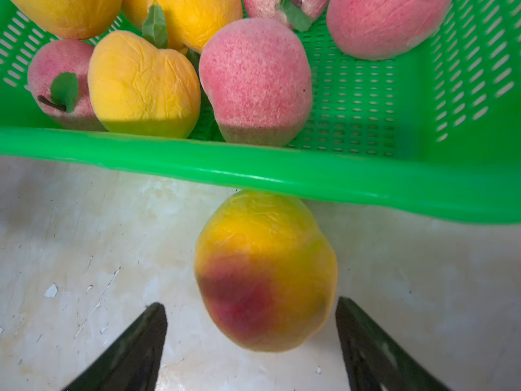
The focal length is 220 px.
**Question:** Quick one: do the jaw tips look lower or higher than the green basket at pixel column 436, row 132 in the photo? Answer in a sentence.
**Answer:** In the photo, the jaw tips appear lower than the green basket at pixel column 436, row 132.

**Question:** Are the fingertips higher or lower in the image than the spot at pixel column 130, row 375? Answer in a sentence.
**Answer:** The fingertips are higher in the image.

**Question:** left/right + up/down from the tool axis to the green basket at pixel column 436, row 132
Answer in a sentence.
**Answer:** The in-plane displacement between the gripper axis and the green basket amounts to 12.1 centimetres right and 5.5 centimetres up.

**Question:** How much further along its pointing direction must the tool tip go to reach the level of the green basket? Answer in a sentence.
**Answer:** The approach depth from the fingertips to the green basket is about 8.3 centimetres.

